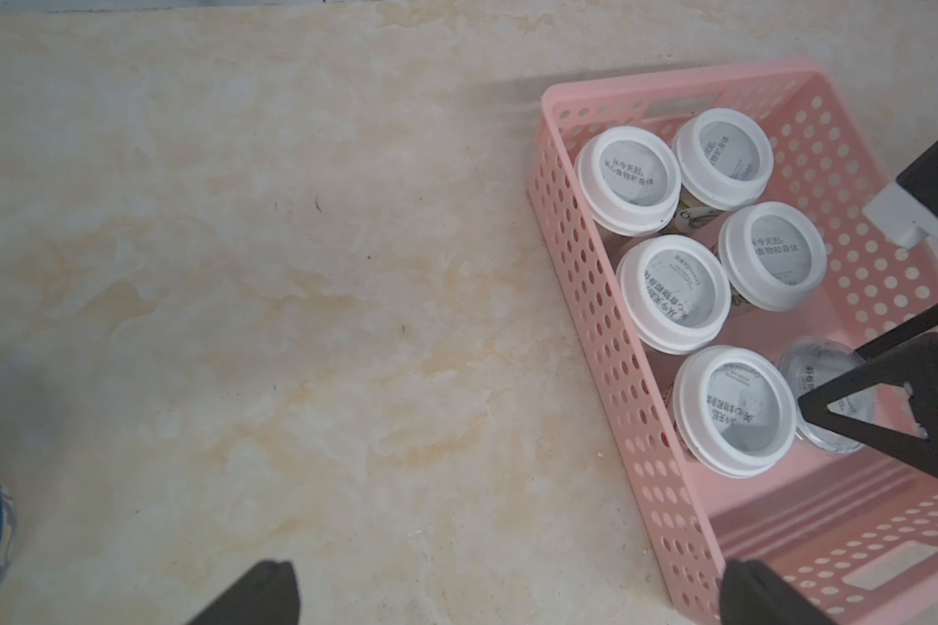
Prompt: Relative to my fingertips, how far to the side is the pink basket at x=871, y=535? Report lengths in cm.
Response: Right: 25.3 cm

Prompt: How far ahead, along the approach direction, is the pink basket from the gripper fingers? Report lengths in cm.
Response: Around 14.5 cm

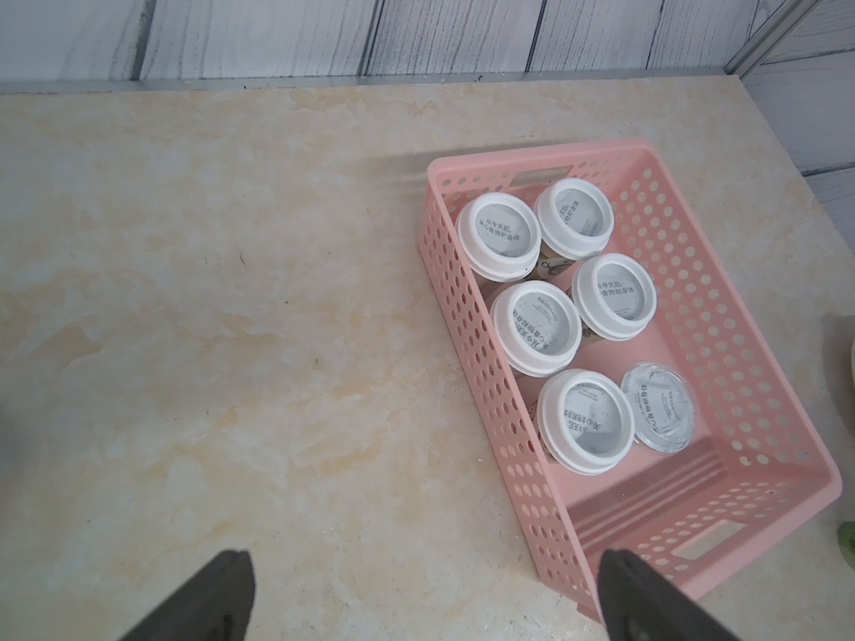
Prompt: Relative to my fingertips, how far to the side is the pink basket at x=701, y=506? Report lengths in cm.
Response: Right: 25.4 cm

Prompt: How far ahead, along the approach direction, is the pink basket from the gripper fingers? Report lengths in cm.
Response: Around 16.9 cm

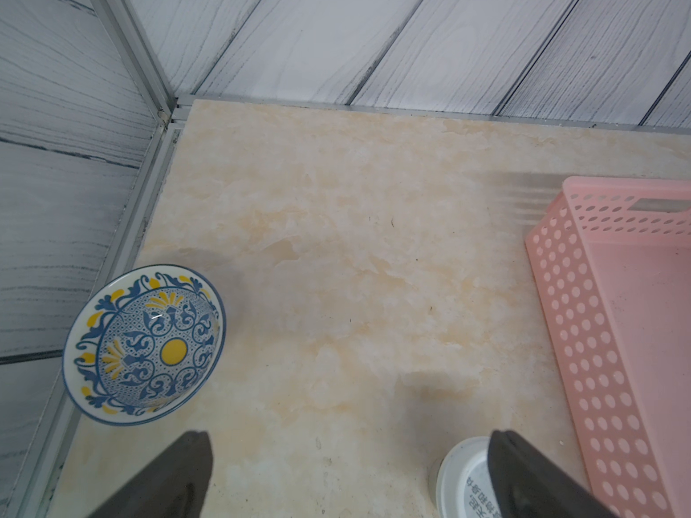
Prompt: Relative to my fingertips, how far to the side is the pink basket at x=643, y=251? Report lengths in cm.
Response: Right: 35.7 cm

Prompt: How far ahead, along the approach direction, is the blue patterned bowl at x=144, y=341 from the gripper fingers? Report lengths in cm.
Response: Around 15.2 cm

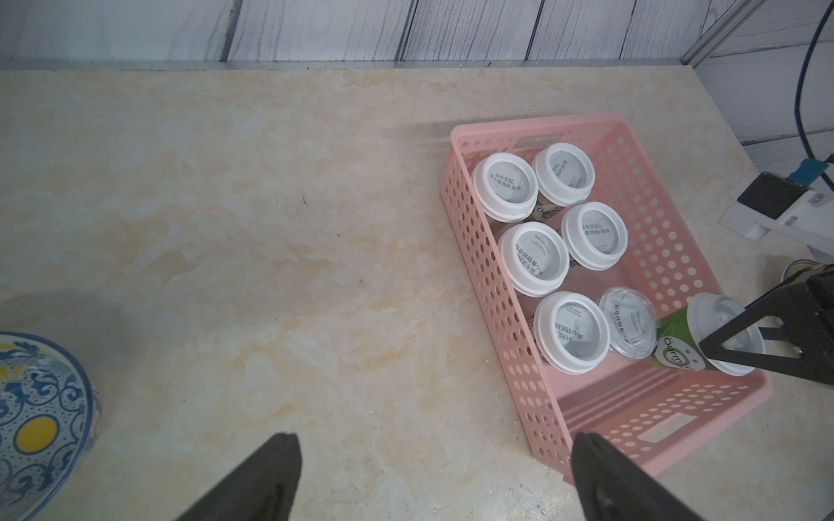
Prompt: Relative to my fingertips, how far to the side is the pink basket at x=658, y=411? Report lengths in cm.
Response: Right: 24.8 cm

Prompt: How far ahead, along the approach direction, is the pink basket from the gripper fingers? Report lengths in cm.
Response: Around 15.2 cm

